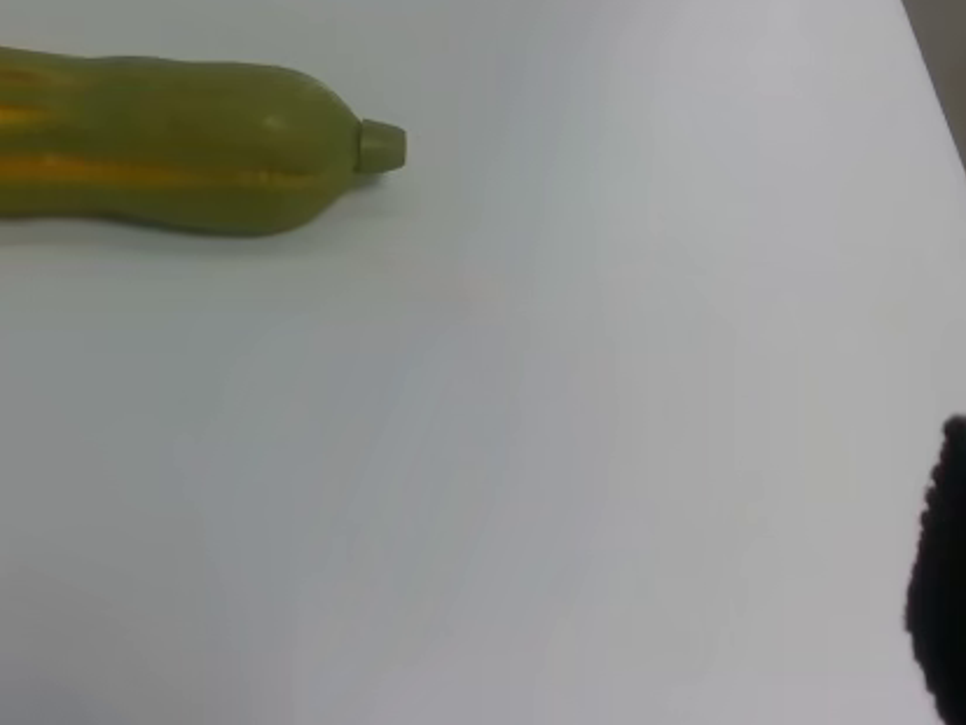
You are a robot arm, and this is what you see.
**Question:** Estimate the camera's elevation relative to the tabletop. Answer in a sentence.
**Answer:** It's 370 mm up.

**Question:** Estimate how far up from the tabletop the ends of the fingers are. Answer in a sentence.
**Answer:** The drop is 255 mm.

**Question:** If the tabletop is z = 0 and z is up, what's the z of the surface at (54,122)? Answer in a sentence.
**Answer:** It's 36 mm up.

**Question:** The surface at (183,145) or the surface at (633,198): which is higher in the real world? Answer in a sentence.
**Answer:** It's the surface at (183,145).

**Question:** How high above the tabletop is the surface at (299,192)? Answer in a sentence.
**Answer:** Its height is 21 mm.

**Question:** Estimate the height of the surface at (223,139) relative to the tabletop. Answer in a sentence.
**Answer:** Its height is 36 mm.

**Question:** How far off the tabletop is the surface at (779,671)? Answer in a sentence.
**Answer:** Its height is 0 mm.

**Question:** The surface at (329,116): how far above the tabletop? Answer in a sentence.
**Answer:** It's 35 mm up.

